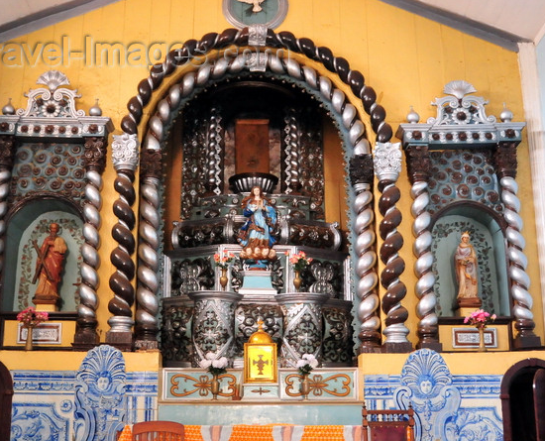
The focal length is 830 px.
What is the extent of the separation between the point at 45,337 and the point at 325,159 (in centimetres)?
510

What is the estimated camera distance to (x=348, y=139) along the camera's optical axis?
36.9 feet

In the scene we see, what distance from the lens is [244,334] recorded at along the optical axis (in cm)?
1073

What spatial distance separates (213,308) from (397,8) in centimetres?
484

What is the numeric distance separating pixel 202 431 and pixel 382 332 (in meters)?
3.27

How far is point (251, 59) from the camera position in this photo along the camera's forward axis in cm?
1122

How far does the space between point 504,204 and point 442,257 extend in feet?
3.68

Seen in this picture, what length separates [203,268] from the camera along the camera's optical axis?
37.2 ft

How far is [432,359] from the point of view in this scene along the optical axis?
9770 mm

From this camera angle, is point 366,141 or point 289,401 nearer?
point 289,401

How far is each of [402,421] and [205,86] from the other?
5688 millimetres

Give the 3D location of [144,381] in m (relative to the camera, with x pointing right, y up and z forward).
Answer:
(-1.49, -1.87, 9.64)

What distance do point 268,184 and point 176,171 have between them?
153 centimetres

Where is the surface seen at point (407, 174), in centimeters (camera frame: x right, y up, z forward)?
(176, 59, 1086)

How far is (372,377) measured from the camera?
382 inches

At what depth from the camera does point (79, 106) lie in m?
10.9

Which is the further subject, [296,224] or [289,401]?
[296,224]

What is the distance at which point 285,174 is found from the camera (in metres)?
12.5

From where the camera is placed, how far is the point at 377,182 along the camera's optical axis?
10.8 meters

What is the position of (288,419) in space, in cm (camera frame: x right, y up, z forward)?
(18, -220, 918)
